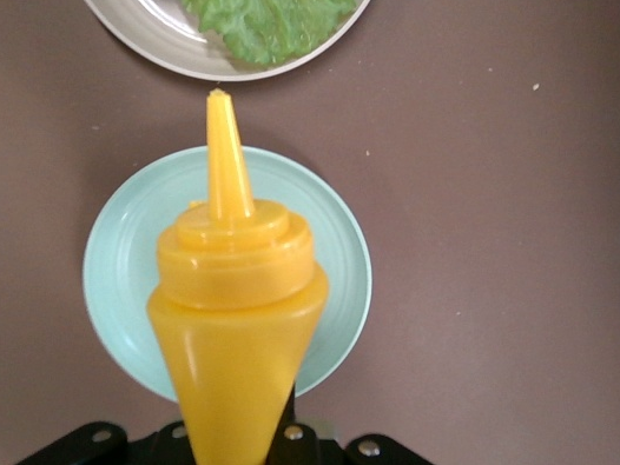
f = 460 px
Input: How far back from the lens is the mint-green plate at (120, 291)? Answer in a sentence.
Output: The range from the camera to the mint-green plate at (120, 291) is 32.4 cm.
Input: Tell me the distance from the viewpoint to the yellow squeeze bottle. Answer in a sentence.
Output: The range from the camera to the yellow squeeze bottle is 10.1 cm.
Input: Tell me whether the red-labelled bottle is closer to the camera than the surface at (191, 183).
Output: I don't see a red-labelled bottle.
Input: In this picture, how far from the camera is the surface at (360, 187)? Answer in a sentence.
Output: The z-distance from the camera to the surface at (360, 187) is 33.2 cm.
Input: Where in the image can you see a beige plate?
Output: (116, 2)
